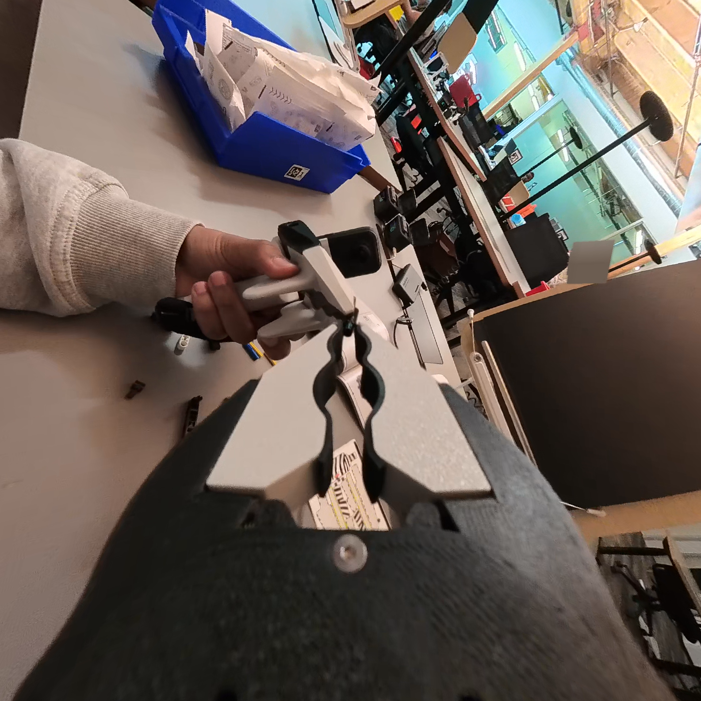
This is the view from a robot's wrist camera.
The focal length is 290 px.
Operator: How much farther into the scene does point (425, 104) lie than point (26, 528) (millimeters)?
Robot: 2053
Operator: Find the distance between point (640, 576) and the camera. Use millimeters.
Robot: 3977
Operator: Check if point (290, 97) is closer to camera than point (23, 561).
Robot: no
